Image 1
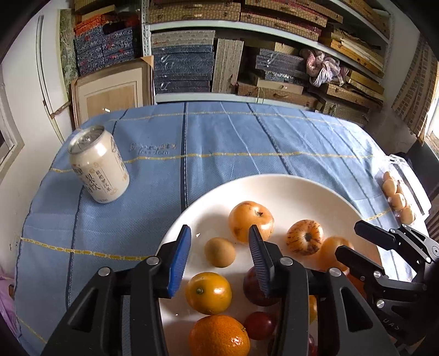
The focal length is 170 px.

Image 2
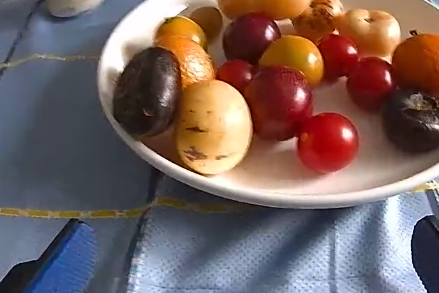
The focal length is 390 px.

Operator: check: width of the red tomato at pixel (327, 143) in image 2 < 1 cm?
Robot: No
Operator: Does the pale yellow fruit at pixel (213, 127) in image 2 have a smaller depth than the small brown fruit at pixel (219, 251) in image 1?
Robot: No
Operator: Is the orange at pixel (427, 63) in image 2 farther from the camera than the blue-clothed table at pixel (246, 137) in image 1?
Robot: No
